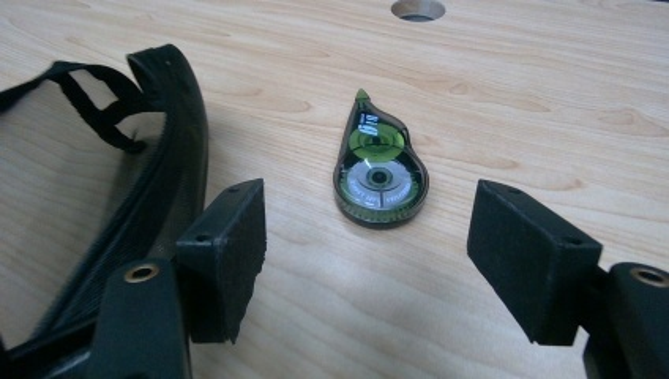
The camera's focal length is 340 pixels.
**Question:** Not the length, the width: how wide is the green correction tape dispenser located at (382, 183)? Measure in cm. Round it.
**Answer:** 5 centimeters

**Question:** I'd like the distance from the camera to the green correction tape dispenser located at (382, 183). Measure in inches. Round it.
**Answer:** 7 inches

